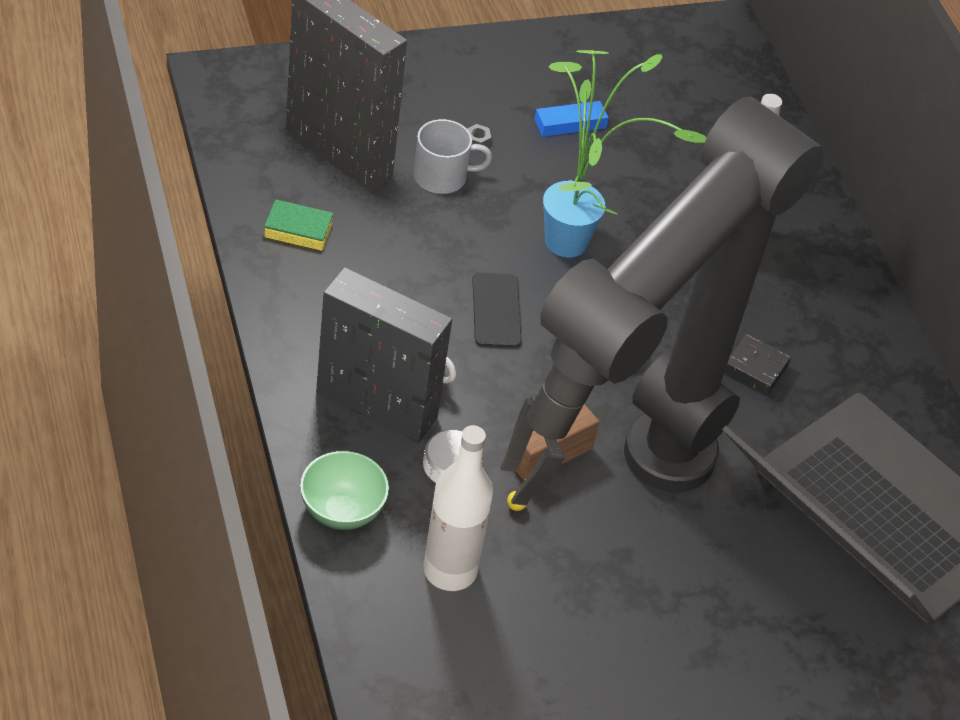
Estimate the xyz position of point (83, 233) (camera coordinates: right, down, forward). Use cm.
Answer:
(-85.3, -27.2, 430.2)

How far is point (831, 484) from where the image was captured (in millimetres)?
2932

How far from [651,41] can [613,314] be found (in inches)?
52.23

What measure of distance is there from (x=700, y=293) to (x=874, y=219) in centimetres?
74.3

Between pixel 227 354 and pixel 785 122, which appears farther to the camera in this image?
pixel 227 354

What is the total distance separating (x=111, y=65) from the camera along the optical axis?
2906 millimetres

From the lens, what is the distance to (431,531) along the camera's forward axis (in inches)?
105.86

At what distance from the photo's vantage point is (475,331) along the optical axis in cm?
305.5

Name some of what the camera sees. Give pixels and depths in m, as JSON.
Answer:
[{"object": "mug", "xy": [445, 156], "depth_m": 3.187}]

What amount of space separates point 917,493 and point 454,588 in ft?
2.342

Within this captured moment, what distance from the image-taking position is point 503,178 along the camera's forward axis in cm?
328.7

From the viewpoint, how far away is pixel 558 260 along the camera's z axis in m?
3.181

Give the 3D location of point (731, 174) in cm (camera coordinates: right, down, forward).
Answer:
(30.6, -22.6, 243.4)

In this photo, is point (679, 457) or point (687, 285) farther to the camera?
point (687, 285)

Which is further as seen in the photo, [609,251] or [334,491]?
[609,251]

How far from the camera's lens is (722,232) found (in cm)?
242.4

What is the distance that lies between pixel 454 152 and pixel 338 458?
684 mm

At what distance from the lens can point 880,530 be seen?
2.886 metres
